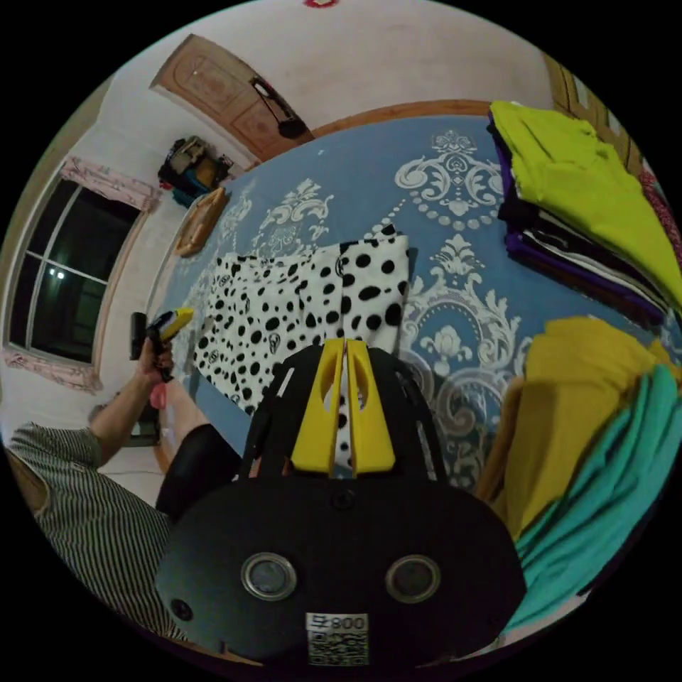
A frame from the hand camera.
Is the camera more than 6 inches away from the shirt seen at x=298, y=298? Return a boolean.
true
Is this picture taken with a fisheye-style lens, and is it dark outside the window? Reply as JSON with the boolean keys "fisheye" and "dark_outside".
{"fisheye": true, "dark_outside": true}
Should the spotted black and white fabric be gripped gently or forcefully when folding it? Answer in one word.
Gently
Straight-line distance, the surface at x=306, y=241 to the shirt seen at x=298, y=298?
about 6.0 inches
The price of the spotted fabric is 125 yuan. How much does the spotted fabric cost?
The spotted fabric costs 125 yuan.
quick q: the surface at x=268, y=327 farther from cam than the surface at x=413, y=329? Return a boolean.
true
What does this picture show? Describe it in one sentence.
A person in a striped top is using grippers with yellow jaws near a spotted black and white cloth on a blue patterned surface, with piles of colourful clothes to the right.
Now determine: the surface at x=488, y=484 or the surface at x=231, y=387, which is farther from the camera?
the surface at x=231, y=387
